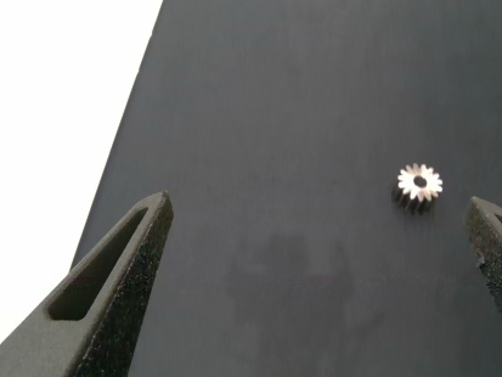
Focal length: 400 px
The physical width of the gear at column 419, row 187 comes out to 5.0 centimeters.
